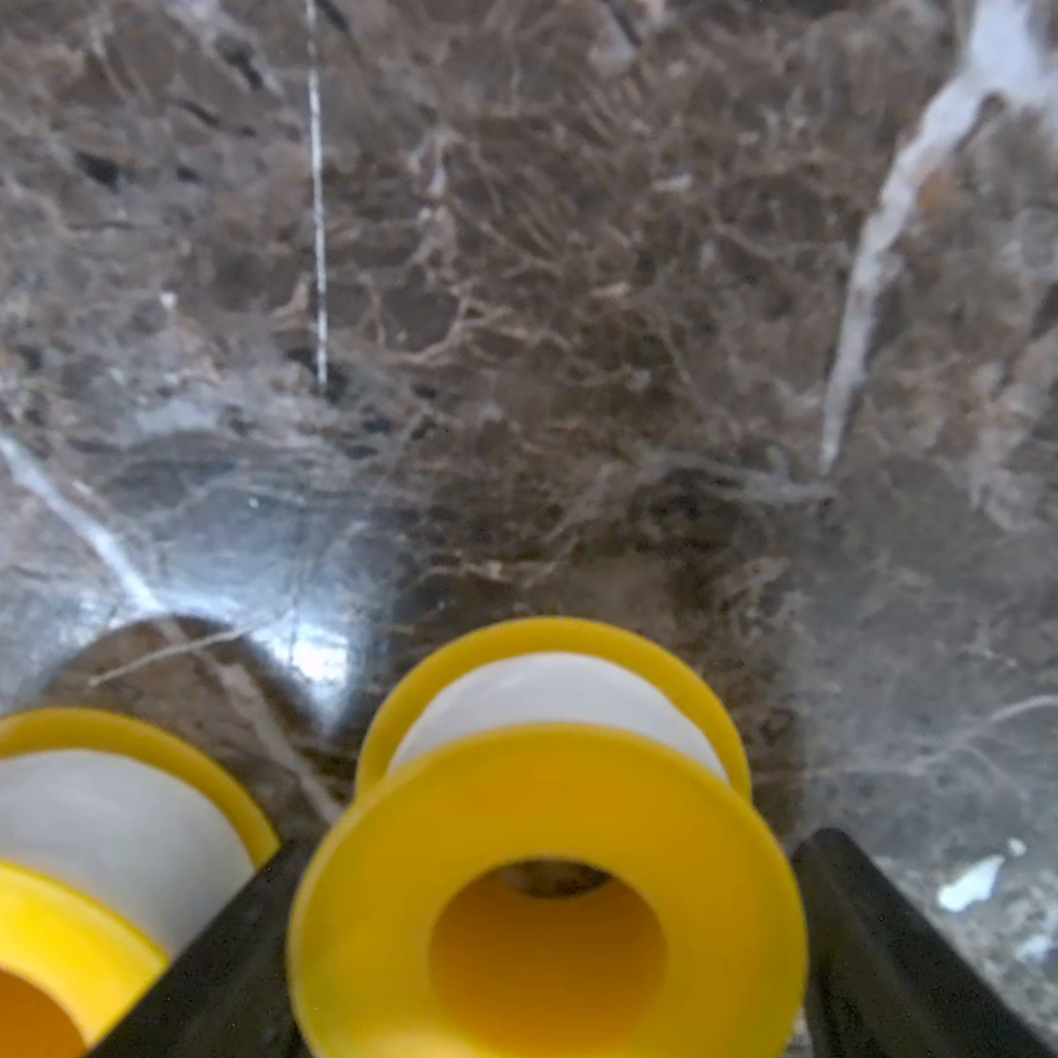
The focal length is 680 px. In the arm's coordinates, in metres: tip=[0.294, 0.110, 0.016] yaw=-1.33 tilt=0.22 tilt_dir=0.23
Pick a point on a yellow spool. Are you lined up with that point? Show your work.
Yellow spool: pixel (393, 935)
Spot straight below the gripper: (567, 829)
Gap right in the image ≈ -0.017 m
Gap up in the image ≈ 0.014 m (measured parallel to the ground, though from here the point appears below the landing spot)
Image right, in the arm's axes = (cos(yaw), sin(yaw)) = (cos(-1.33), sin(-1.33)) = (0.238, -0.971)
Image up, in the arm's axes = (-sin(yaw), cos(yaw)) = (0.971, 0.238)
Move = gap right × image right + gap up × image up = -0.017 × (0.238, -0.971) + 0.014 × (0.971, 0.238) = (0.010, 0.020) m
Goal = tip + move = (0.294, 0.110) + (0.010, 0.020) = (0.304, 0.130) m
Length of the move = √(0.010² + 0.020²) = 0.022 m
Lined up (within 0.02 m)? 0.022 ≥ 0.02, so no
